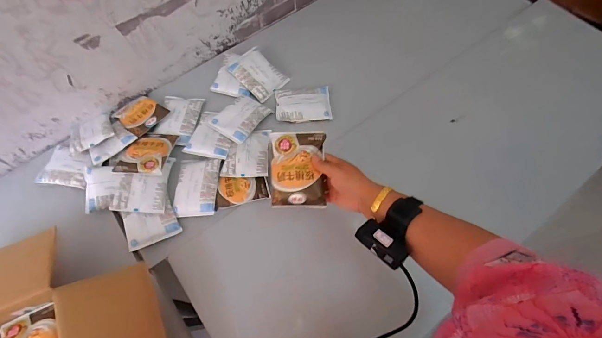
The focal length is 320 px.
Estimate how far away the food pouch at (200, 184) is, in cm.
66.9
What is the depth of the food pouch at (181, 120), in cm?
75.4
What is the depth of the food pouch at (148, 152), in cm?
68.6
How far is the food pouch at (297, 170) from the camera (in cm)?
54.3
